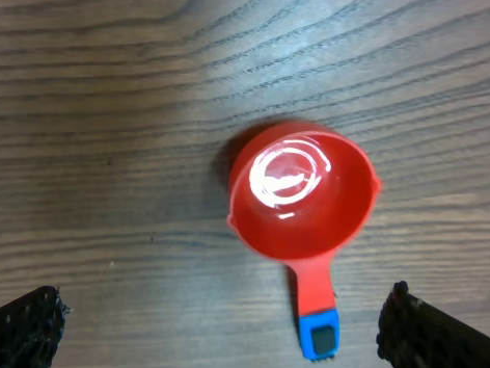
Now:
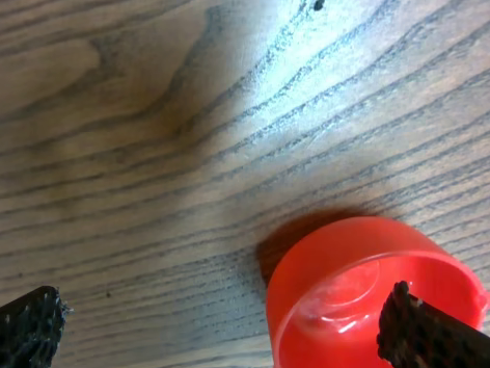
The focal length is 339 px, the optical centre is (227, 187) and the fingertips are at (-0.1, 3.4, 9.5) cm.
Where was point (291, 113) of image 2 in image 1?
[269, 42]
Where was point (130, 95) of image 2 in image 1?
[157, 3]
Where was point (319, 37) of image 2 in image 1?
out of view
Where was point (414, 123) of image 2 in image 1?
[354, 66]
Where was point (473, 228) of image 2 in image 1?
[386, 156]
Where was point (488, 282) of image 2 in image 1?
[390, 202]
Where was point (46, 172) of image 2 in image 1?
[81, 52]
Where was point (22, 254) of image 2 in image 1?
[49, 117]
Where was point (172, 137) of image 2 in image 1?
[182, 43]
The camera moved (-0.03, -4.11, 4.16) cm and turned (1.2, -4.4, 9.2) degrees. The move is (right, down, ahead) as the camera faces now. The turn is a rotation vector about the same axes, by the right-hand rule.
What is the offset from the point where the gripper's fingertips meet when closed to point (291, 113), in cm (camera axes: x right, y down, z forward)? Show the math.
In image 1: (269, 42)
Lens distortion: small
Without the rotation = (269, 42) rotated by (-1.2, 4.4, -9.2) degrees = (272, 42)
Parallax in y = 42 − 113 = -71 px
Pixels from centre = 42 − 187 = -145 px
Depth = (focal length × move down − pixels from centre × move ahead) / parallax = (339 × (-4.11) − (-145) × 4.16) / (-71) = (-1393.29 − (-603.2)) / (-71) = -790.09 / (-71) = 11.1 cm
Right of the camera = (x − centre x) × depth / focal length = (291 − 227) × 11.1 / 339 = 2.1 cm
Down from the camera = (y − centre y) × depth / focal length = (113 − 187) × 11.1 / 339 = -2.4 cm
Offset = (right, down, depth) − fingertips = (2.1, -2.4, 11.1) − (-0.1, 3.4, 9.5) = (2.2, -5.8, 1.6) cm
If I closed now, would that point be between the fingertips? no
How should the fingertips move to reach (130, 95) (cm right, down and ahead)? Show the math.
In image 1: (157, 3)
Lens distortion: small
Without the rotation = (157, 3) rotated by (-1.2, 4.4, -9.2) degrees = (157, 26)
Parallax in y = 26 − 95 = -69 px
Pixels from centre = 26 − 187 = -161 px
Depth = (focal length × move down − pixels from centre × move ahead) / parallax = (339 × (-4.11) − (-161) × 4.16) / (-69) = (-1393.29 − (-669.76)) / (-69) = -723.53 / (-69) = 10.5 cm
Right of the camera = (x − centre x) × depth / focal length = (130 − 227) × 10.5 / 339 = -3.0 cm
Down from the camera = (y − centre y) × depth / focal length = (95 − 187) × 10.5 / 339 = -2.8 cm
Offset = (right, down, depth) − fingertips = (-3.0, -2.8, 10.5) − (-0.1, 3.4, 9.5) = (-2.9, -6.2, 1.0) cm
If I closed now, would that point be between the fingertips? no
